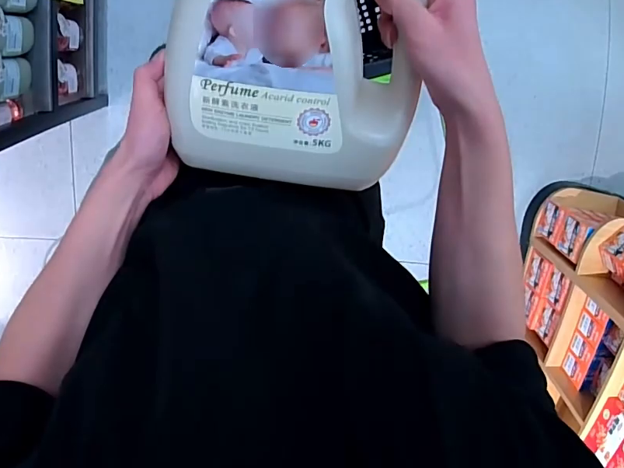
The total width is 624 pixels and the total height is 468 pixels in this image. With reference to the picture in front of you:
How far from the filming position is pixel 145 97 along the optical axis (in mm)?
379

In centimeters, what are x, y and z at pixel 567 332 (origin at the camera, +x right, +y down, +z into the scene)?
(84.2, 27.6, 136.1)

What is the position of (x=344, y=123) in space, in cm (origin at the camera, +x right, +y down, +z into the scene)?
(2.9, -9.0, 38.8)

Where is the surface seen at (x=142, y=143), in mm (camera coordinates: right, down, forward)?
(-140, -80, 385)

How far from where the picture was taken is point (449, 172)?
0.40 meters

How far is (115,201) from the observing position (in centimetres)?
38.9

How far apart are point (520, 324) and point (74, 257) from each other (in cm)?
40.5

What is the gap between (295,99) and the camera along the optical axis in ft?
1.20

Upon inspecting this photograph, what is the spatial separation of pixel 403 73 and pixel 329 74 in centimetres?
8.1

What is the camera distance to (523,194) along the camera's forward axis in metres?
1.59

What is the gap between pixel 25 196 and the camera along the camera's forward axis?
4.466 ft

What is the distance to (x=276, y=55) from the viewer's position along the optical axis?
33.4 cm

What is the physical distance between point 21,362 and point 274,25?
335mm

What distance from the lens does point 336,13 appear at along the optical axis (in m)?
0.32

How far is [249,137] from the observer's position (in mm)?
396
